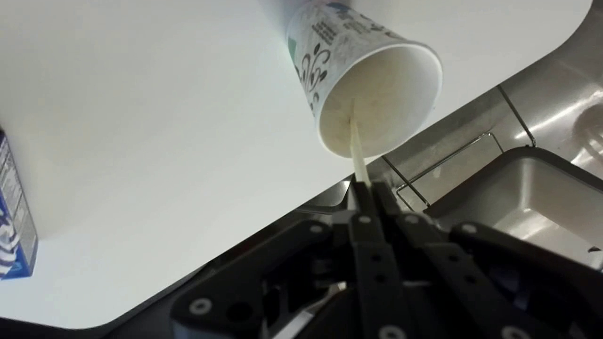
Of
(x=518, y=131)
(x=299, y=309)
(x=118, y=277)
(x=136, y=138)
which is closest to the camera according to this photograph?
(x=299, y=309)

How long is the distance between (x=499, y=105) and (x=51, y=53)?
1.896 m

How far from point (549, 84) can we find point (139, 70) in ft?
6.866

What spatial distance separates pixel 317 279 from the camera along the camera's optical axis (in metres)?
0.123

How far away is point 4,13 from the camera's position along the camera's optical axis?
0.718 feet

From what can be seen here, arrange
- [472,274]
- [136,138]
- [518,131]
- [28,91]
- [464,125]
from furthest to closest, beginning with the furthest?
[518,131] → [464,125] → [136,138] → [28,91] → [472,274]

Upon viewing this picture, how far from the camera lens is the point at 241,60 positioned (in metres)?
0.295

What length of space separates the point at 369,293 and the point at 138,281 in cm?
46.5

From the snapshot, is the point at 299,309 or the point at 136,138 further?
the point at 136,138

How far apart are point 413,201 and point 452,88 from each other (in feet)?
5.772

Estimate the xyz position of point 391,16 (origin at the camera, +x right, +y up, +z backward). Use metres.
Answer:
(0.079, 0.140, -0.315)

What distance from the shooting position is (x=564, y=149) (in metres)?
2.281

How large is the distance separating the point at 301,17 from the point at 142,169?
0.208 meters

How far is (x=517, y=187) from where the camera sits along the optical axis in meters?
1.339

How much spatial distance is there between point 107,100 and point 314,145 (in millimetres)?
210

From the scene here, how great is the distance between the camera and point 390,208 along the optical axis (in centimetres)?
14.0

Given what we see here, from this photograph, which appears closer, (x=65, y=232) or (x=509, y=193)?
(x=65, y=232)

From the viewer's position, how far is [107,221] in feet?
1.214

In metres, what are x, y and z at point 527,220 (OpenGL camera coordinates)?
(0.944, -0.214, -1.467)

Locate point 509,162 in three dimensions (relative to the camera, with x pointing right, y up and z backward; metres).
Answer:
(0.723, 0.028, -1.219)

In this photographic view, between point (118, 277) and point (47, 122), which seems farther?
point (118, 277)

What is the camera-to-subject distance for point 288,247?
109 millimetres

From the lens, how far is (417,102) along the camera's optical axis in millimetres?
226
